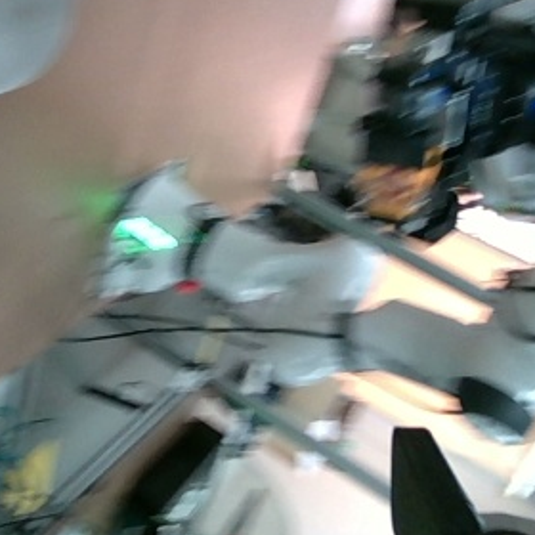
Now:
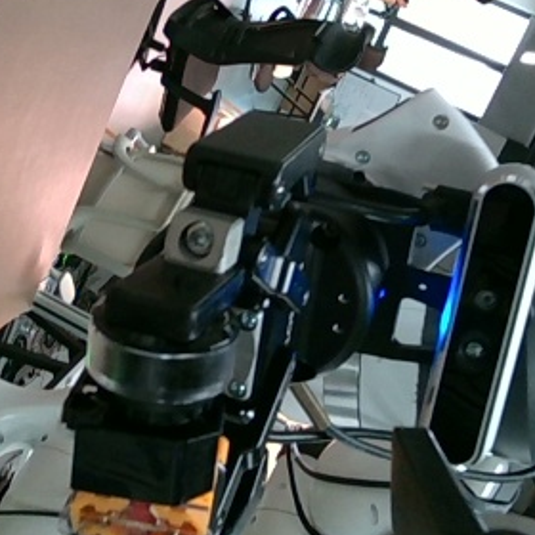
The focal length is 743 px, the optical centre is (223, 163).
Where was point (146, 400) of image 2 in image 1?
[392, 119]
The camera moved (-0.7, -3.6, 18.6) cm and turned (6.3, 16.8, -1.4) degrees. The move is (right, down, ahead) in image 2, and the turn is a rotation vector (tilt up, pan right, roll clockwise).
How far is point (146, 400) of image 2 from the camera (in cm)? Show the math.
In image 1: (392, 119)
Lens distortion: small
Corrected for the turn = (392, 119) rotated by (-6.3, -16.8, 1.4) degrees = (171, 203)
Disparity in y = 203 - 400 = -197 px
Pixels from centre = 203 - 163 = 40 px
Depth = (focal length * move down - pixels from centre * move ahead) / disparity = (743 * (-3.6) - 40 * 18.6) / (-197) = (-2674.8 - 744) / (-197) = -3418.8 / (-197) = 17.4 cm
